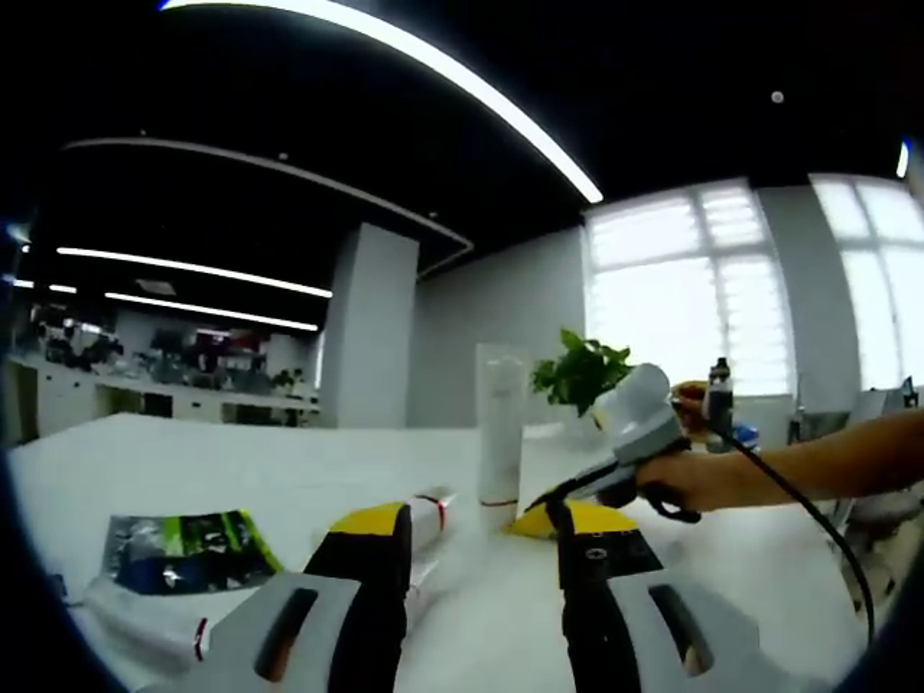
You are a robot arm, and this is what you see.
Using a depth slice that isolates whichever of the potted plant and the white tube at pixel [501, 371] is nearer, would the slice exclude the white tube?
No
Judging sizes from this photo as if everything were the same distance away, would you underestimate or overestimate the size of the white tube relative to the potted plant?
Overestimate
